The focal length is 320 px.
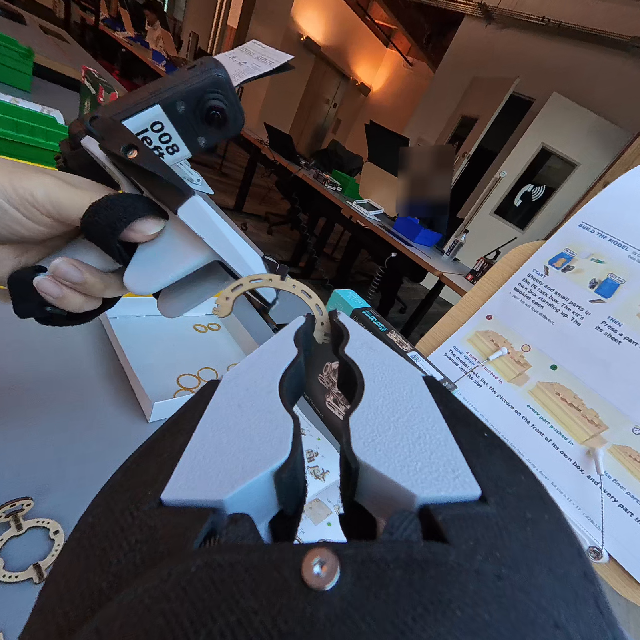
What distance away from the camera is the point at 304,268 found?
2.767 meters

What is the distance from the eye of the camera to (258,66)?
0.974m

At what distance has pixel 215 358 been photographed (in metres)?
0.468

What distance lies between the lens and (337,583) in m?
0.046

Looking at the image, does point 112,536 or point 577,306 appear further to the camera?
point 577,306

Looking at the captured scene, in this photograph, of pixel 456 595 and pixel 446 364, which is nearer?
pixel 456 595

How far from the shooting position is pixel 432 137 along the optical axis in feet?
15.350

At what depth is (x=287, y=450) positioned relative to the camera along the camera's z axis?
0.235ft

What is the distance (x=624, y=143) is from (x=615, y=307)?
4.536 metres

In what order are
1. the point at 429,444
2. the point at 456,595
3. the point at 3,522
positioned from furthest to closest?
the point at 3,522
the point at 429,444
the point at 456,595

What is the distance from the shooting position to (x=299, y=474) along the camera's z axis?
7.6 centimetres

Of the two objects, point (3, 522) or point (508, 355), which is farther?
point (508, 355)

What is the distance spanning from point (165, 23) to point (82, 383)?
5.332 m

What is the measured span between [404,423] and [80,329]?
46.0 cm

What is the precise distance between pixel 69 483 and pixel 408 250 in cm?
171.1

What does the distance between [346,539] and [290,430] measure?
1.016ft

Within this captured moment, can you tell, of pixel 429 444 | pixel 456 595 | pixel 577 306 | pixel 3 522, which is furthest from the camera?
pixel 577 306

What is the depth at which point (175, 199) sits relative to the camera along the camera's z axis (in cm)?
16.5

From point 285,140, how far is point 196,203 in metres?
2.482

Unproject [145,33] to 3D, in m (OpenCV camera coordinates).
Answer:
(-2.239, -3.669, 4.527)

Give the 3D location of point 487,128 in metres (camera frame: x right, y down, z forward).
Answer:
(1.909, -2.149, 3.805)

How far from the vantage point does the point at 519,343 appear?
0.364 metres

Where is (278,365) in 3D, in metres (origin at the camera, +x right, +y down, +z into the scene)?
(-0.013, 0.015, 0.100)
